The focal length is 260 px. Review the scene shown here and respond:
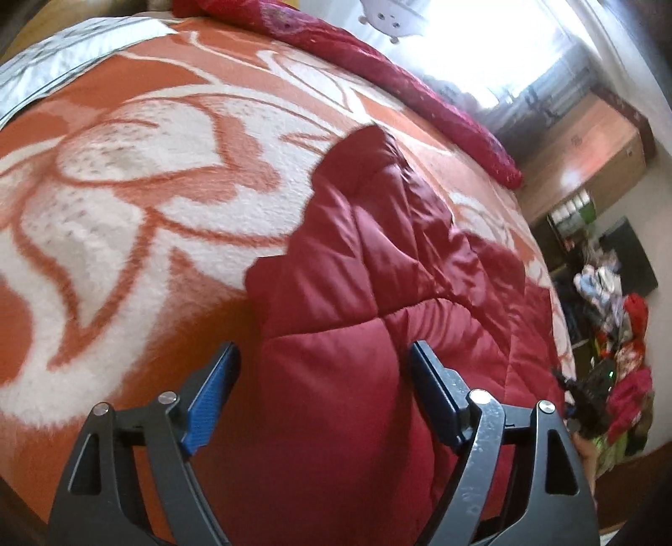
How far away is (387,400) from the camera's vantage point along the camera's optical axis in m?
0.100

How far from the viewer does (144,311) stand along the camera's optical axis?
143mm

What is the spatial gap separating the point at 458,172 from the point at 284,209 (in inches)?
24.87

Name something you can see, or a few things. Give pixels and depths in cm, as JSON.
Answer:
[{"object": "puffy red quilted jacket", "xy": [378, 269], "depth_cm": 13.4}, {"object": "bed", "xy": [126, 177], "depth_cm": 17.8}]

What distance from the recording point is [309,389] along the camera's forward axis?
95 mm

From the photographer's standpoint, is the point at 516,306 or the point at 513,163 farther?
the point at 513,163

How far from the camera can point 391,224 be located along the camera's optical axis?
0.509ft

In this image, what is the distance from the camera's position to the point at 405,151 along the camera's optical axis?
0.496 m

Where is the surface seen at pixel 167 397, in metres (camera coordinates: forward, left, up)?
(0.066, 0.051, -0.040)

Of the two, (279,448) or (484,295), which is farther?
(484,295)

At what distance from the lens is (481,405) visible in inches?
2.46

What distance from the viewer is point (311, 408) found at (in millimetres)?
92

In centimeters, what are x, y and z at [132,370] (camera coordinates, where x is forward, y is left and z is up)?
(12.1, 11.9, -5.9)

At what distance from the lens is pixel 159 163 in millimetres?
205

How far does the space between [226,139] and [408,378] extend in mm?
309

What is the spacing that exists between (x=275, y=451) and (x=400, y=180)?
0.185m

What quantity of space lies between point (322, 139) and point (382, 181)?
242mm

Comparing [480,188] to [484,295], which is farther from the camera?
[480,188]
